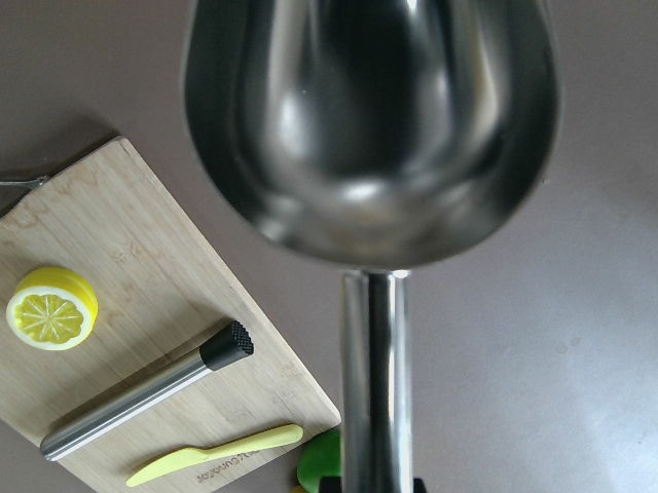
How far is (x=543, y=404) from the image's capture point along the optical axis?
52.7 cm

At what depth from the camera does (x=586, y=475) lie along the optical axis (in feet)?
1.94

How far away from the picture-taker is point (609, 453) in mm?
582

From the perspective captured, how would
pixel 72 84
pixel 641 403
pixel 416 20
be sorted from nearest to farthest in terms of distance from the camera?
pixel 416 20
pixel 72 84
pixel 641 403

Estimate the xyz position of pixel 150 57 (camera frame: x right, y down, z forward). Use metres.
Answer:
(-0.123, -0.129, 0.324)

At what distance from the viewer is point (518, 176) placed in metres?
0.10

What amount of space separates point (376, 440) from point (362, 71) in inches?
2.60

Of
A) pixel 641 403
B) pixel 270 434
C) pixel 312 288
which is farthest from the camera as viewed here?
pixel 641 403

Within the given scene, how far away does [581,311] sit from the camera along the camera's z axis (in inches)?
18.87

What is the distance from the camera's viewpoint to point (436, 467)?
542mm

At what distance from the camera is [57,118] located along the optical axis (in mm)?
331

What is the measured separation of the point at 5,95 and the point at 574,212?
0.46m

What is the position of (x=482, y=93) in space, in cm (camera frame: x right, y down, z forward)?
(3.0, -3.0, 9.4)

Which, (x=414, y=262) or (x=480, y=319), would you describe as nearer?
(x=414, y=262)

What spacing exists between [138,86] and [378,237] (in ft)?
0.97

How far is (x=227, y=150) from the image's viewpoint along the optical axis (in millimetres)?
97

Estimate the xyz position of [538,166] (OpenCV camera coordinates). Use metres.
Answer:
(0.046, -0.017, 0.105)

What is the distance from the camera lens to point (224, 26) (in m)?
0.09

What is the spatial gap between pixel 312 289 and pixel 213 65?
0.33 metres

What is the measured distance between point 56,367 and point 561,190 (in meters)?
0.46

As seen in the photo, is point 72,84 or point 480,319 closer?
point 72,84
